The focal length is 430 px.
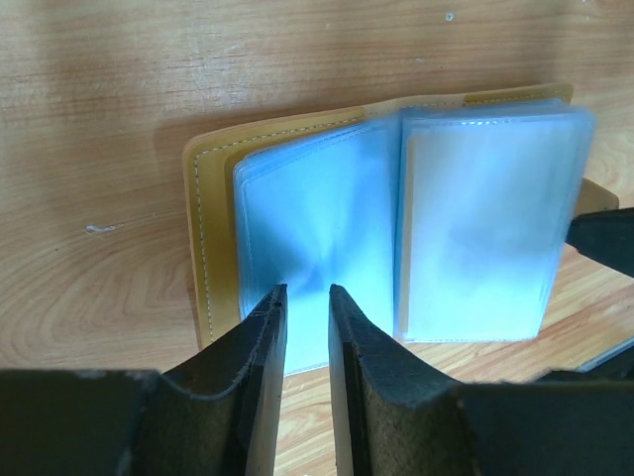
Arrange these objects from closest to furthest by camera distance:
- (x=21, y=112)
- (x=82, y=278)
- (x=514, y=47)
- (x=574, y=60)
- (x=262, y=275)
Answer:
(x=21, y=112)
(x=82, y=278)
(x=262, y=275)
(x=514, y=47)
(x=574, y=60)

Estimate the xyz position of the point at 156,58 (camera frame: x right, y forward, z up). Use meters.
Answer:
(-0.039, 0.104, 0.044)

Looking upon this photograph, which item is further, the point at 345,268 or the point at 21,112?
the point at 345,268

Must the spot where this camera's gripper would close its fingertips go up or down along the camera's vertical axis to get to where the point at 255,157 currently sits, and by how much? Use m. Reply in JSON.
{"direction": "up", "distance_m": 0.041}

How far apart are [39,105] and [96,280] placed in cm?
4.9

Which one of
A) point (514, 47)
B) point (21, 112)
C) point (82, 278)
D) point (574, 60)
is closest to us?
point (21, 112)

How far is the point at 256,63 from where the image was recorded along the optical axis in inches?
4.60

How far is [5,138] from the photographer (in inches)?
3.78

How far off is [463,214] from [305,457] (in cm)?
14.6

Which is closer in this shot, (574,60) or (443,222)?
(443,222)

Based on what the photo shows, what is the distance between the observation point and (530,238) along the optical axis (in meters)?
0.153

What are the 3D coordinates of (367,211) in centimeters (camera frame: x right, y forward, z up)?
(1.7, 14.9, 0.9)

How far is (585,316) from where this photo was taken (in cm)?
31.0

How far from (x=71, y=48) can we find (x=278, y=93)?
0.053 m

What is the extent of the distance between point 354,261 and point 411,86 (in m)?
0.063

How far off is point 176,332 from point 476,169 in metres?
0.114

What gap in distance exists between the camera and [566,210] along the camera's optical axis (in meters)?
0.148

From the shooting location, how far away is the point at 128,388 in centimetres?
3.2

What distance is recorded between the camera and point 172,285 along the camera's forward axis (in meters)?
0.134

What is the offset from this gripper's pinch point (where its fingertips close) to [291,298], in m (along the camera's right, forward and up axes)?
(-0.005, 0.001, -0.002)

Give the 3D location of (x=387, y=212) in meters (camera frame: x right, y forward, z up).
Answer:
(0.025, 0.153, 0.009)

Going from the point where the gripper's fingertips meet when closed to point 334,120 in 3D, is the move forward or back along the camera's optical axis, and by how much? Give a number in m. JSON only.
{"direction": "back", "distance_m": 0.019}

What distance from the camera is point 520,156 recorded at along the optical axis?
0.140 metres

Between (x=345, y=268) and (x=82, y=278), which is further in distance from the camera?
(x=345, y=268)

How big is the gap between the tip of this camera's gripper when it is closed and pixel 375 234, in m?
0.033

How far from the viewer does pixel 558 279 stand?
262 millimetres
